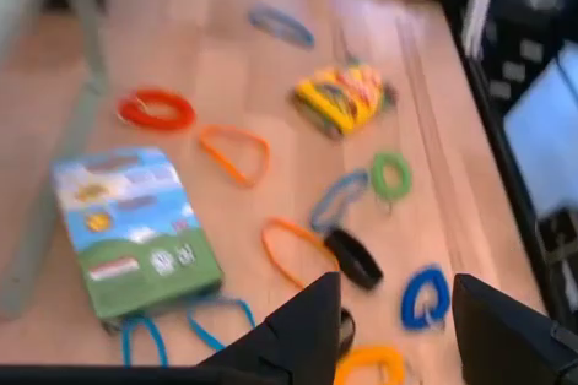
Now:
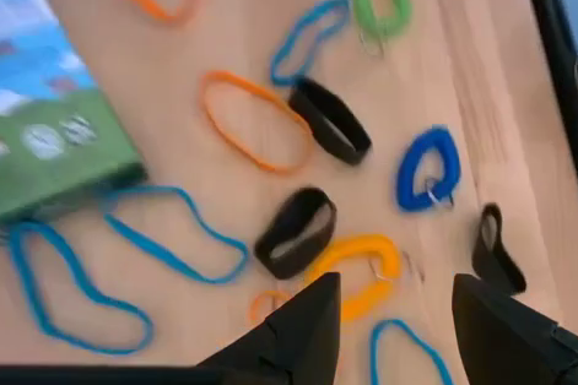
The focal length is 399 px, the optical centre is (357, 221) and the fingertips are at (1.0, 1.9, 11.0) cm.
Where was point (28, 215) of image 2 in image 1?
[141, 313]
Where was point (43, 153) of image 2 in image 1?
[161, 270]
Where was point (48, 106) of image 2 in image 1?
[169, 238]
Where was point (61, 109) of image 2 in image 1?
[177, 241]
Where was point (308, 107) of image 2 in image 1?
[338, 246]
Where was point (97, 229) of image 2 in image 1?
[181, 327]
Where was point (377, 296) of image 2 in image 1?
out of view
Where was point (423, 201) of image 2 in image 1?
[422, 322]
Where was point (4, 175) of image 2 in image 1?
[133, 283]
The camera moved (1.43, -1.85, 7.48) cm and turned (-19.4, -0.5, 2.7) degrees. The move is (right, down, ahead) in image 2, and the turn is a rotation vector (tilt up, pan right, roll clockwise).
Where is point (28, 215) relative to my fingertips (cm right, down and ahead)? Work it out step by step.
Same point in image 1: (141, 313)
Lens distortion: small
Without the rotation = (141, 313) rotated by (19.4, 0.5, -2.7) degrees = (152, 186)
Disparity in x = 152 - 28 = 124 px
Pixels from centre = 152 - 357 = -205 px
Depth = (focal length * move right - pixels from centre * move ahead) / disparity = (399 * 1.43 - (-205) * 7.48) / 124 = (570.57 - (-1533.4)) / 124 = 2103.97 / 124 = 17.0 cm
Right of the camera: about -14.2 cm
Down from the camera: about -0.3 cm
From the fingertips = (right, down, depth) - fingertips = (-14.2, -0.3, 17.0) - (1.0, 1.9, 11.0) = (-15.2, -2.2, 6.0) cm
Would closing now pinch that exact spot? no
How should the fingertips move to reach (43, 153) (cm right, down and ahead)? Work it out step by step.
Same point in image 1: (161, 270)
Lens distortion: small
Without the rotation = (161, 270) rotated by (19.4, 0.5, -2.7) degrees = (162, 143)
Disparity in x = 162 - 43 = 119 px
Pixels from centre = 162 - 357 = -195 px
Depth = (focal length * move right - pixels from centre * move ahead) / disparity = (399 * 1.43 - (-195) * 7.48) / 119 = (570.57 - (-1458.6)) / 119 = 2029.17 / 119 = 17.1 cm
Right of the camera = (x - centre x) * depth / focal length = (43 - 357) * 17.1 / 399 = -13.5 cm
Down from the camera = (y - centre y) * depth / focal length = (153 - 221) * 17.1 / 399 = -2.9 cm
From the fingertips = (right, down, depth) - fingertips = (-13.5, -2.9, 17.1) - (1.0, 1.9, 11.0) = (-14.5, -4.8, 6.1) cm
Would closing now pinch that exact spot? no
